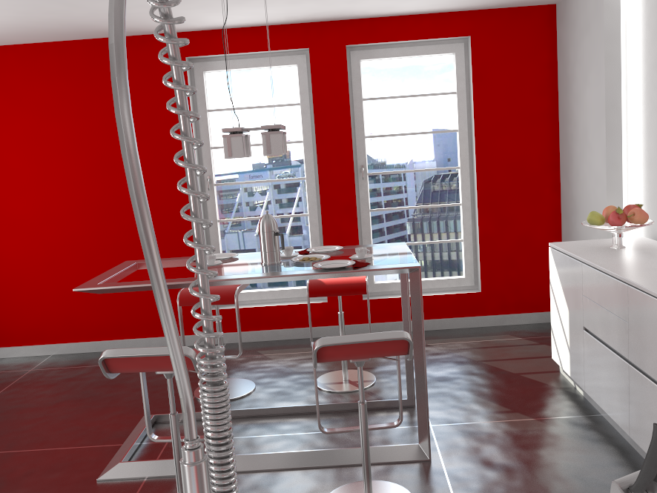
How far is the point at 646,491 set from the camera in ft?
3.30

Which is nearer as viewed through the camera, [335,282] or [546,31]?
[335,282]

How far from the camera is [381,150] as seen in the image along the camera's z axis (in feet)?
18.1

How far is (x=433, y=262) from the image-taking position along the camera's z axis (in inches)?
222

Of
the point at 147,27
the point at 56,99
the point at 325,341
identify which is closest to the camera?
the point at 325,341

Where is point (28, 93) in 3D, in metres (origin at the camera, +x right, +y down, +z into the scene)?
(-2.45, -1.25, 5.38)

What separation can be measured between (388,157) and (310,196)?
2.42 ft

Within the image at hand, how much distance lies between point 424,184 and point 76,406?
3170mm

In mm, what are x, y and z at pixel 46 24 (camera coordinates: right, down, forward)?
(-2006, -1577, 4668)

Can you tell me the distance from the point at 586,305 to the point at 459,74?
8.13 ft

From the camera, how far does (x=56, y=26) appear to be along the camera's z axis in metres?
4.74

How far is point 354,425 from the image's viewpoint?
12.5 feet

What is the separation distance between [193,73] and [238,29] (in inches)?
21.1

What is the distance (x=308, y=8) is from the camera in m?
4.73

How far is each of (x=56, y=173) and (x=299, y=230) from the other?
206 centimetres

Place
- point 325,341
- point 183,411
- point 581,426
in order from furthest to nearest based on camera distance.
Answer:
point 581,426
point 325,341
point 183,411

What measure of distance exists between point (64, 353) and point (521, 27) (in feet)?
15.4

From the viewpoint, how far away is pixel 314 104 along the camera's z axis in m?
5.34

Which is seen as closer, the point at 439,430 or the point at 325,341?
the point at 325,341

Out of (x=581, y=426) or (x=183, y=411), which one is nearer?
(x=183, y=411)

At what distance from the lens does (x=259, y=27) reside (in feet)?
17.3

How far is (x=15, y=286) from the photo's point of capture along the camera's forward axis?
562 cm

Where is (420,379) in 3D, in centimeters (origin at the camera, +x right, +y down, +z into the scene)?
(46, 67, 331)
